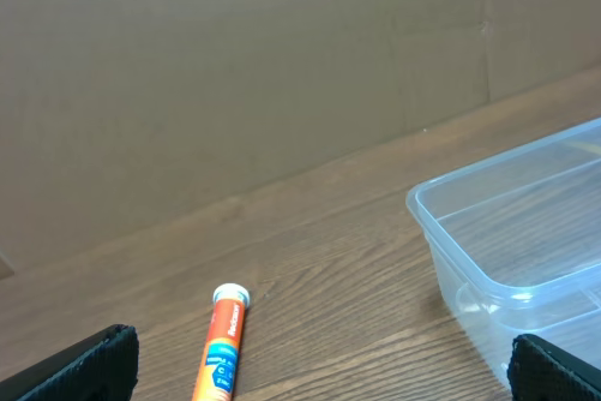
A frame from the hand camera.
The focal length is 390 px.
Question: How far are the fingers' ends from the container at column 570, row 261? Answer in cm.
Answer: Approximately 29.6 centimeters

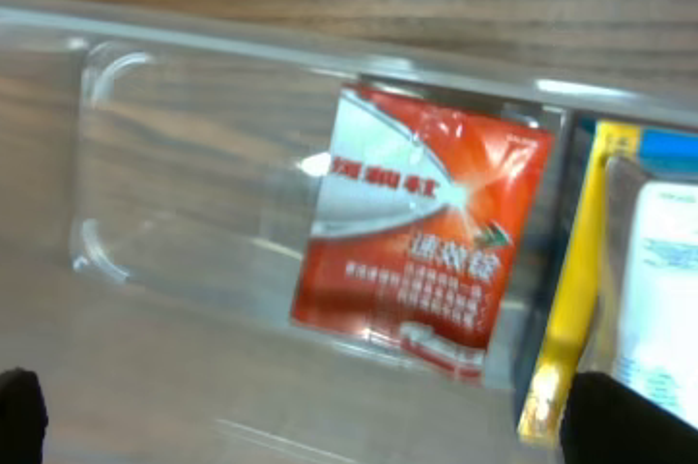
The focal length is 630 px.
Question: How far are the fingers' ends from the container at column 82, row 190? Answer in cm.
Answer: Approximately 21.1 centimeters

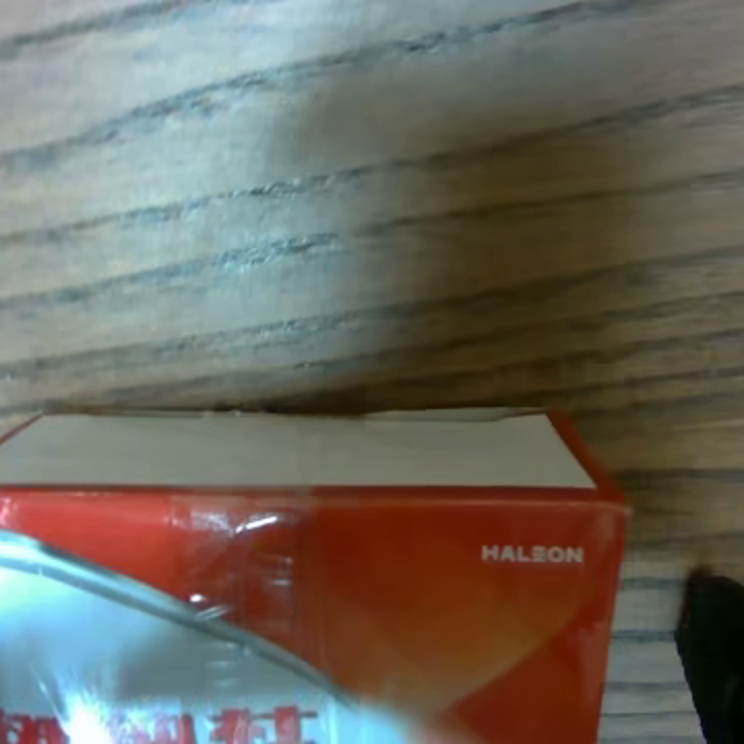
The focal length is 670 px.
Question: How far are the fingers' ends from the box at column 238, row 579? Answer in cm.
Answer: Approximately 3.4 centimeters

